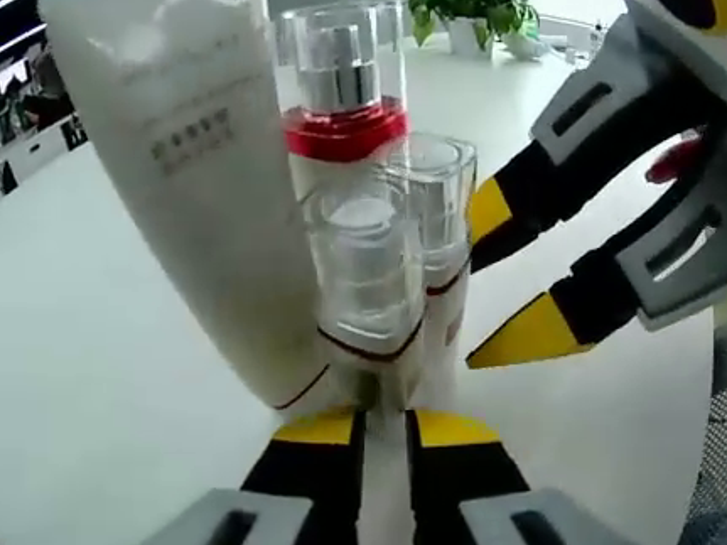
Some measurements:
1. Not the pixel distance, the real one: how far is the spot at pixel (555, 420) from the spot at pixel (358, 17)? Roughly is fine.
roughly 191 millimetres
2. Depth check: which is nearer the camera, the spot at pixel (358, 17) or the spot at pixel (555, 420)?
the spot at pixel (358, 17)
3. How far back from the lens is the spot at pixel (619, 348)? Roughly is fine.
roughly 170 millimetres
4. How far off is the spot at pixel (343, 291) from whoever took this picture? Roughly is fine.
roughly 87 millimetres
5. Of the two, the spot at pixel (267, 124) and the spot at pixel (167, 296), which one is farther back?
the spot at pixel (167, 296)
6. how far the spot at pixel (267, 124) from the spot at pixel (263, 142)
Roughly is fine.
roughly 5 millimetres
